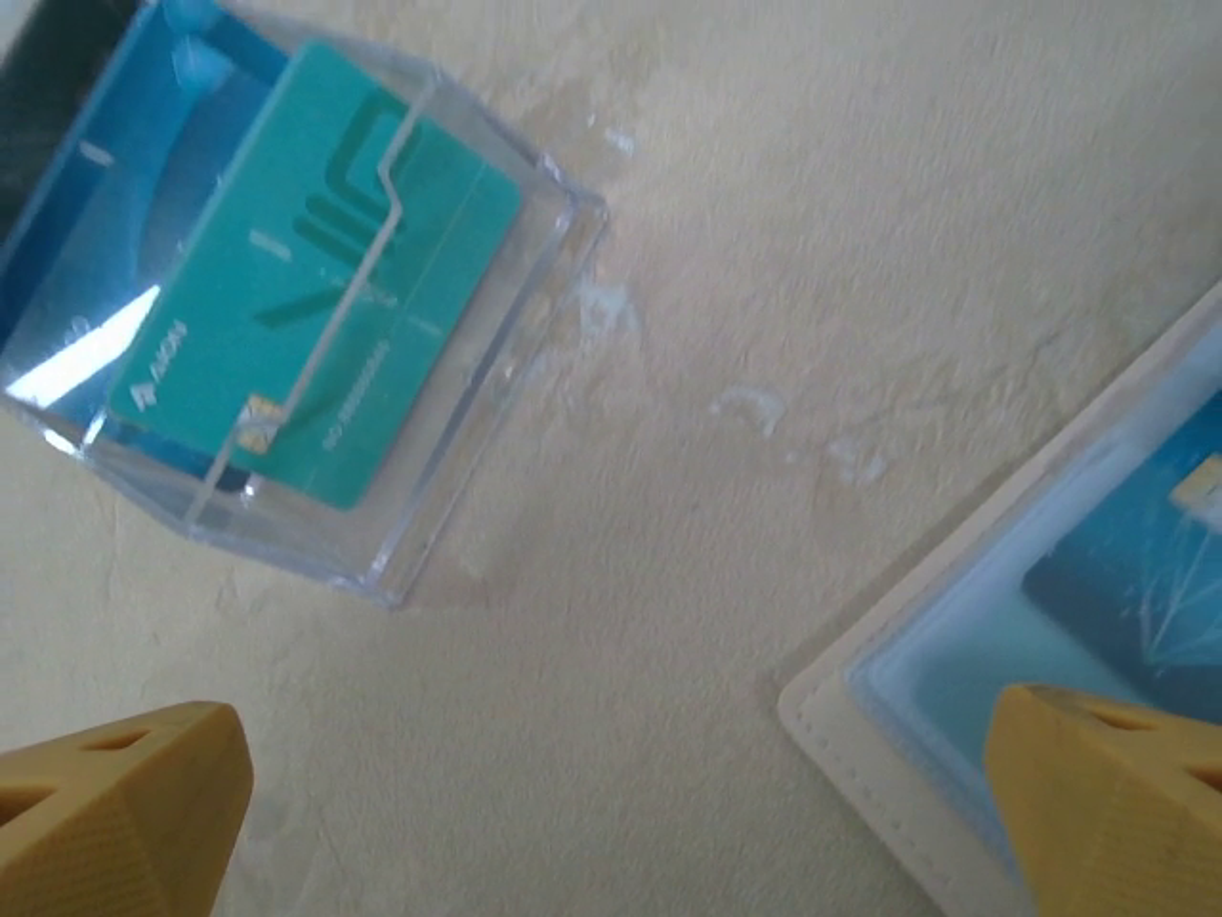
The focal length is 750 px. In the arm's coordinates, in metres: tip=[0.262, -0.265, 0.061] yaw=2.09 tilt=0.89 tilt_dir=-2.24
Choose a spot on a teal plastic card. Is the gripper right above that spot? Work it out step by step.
Teal plastic card: pixel (316, 287)
Where the gripper would land: (713, 726)
Error right in the picture ~ -0.074 m
Error up in the picture ~ 0.087 m
Picture right, in the arm's axes = (cos(yaw), sin(yaw)) = (cos(2.09), sin(2.09)) = (-0.496, 0.868)
Picture up, in the arm's axes = (-sin(yaw), cos(yaw)) = (-0.868, -0.496)
Move = error right * picture right + error up * picture up = -0.074 * (-0.496, 0.868) + 0.087 * (-0.868, -0.496) = (-0.039, -0.107) m
New position = tip + move = (0.262, -0.265) + (-0.039, -0.107) = (0.223, -0.372) m
Distance to move = sqrt((-0.039)**2 + (-0.107)**2) = 0.114 m
Lined up (within 0.02 m)? 0.114 >= 0.02, so no
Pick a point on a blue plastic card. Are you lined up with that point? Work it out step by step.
Blue plastic card: pixel (96, 220)
Where the gripper would land: (713, 726)
Error right in the picture ~ -0.113 m
Error up in the picture ~ 0.099 m
Picture right, in the arm's axes = (cos(yaw), sin(yaw)) = (cos(2.09), sin(2.09)) = (-0.496, 0.868)
Picture up, in the arm's axes = (-sin(yaw), cos(yaw)) = (-0.868, -0.496)
Move = error right * picture right + error up * picture up = -0.113 * (-0.496, 0.868) + 0.099 * (-0.868, -0.496) = (-0.030, -0.147) m
New position = tip + move = (0.262, -0.265) + (-0.030, -0.147) = (0.232, -0.412) m
Distance to move = sqrt((-0.030)**2 + (-0.147)**2) = 0.150 m
Lined up (within 0.02 m)? 0.150 >= 0.02, so no
